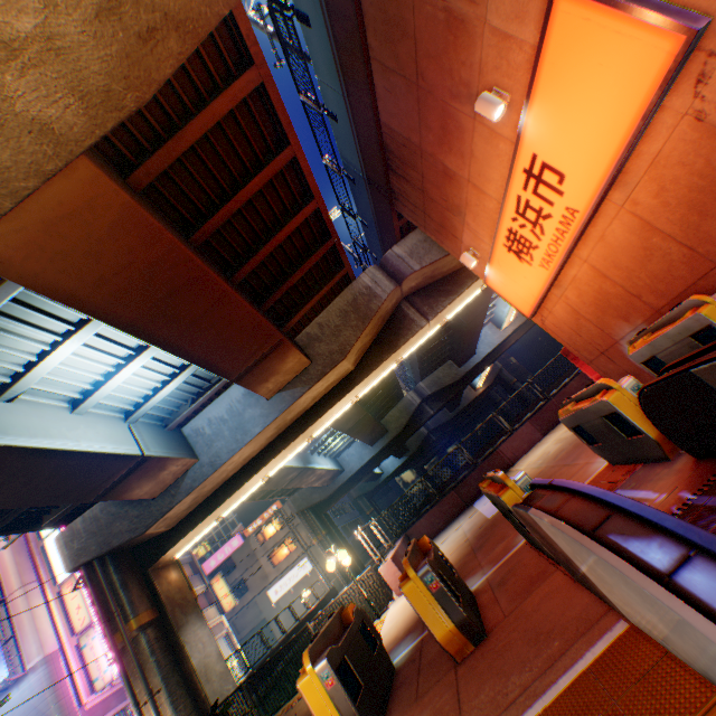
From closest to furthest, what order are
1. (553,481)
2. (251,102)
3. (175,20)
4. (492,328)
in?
(553,481) < (175,20) < (251,102) < (492,328)

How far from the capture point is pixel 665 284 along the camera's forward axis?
5.78 meters

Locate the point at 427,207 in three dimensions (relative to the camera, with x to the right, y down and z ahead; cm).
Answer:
(198, -427, 1015)

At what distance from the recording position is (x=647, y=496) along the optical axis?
4.20 meters

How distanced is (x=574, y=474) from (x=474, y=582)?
297 cm

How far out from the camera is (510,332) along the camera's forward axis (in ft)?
112

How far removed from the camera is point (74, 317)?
26.3 feet

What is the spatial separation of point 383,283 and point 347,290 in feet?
4.64

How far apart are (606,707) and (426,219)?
10.6 metres

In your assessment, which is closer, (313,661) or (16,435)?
(313,661)

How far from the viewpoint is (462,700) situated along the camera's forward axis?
361 cm

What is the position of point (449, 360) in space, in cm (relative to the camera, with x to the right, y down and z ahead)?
(882, 27, 3462)

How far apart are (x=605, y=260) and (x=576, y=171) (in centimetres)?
184

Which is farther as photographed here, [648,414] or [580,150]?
[580,150]

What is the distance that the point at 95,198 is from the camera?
5246 millimetres

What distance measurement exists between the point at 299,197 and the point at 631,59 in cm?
777

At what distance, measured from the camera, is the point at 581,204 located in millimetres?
5746

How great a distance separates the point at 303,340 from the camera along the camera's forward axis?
44.9ft

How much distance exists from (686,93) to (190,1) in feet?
18.3

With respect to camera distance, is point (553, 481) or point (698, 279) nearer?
point (553, 481)

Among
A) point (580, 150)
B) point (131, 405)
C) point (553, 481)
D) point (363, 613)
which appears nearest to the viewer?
point (553, 481)

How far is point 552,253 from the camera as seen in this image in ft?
23.2

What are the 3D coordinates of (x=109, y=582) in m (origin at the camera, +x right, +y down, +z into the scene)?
(-8.85, 7.98, 12.73)
